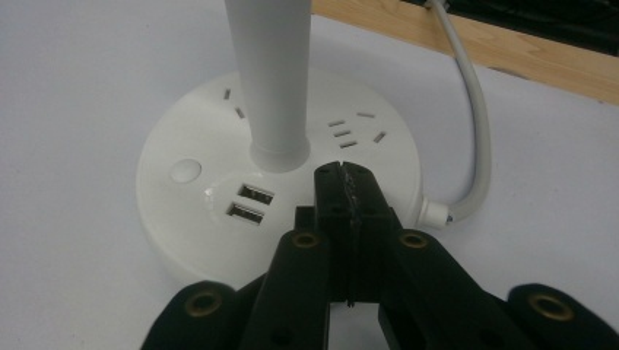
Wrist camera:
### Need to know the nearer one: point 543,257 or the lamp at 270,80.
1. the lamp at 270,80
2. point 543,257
1

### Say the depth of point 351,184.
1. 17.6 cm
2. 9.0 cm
2

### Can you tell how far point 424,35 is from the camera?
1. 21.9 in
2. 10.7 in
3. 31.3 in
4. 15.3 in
2

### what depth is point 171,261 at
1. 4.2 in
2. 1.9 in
1

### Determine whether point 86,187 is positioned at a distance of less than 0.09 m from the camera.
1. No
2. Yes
1

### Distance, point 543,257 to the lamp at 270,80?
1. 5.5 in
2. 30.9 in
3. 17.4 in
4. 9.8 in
1

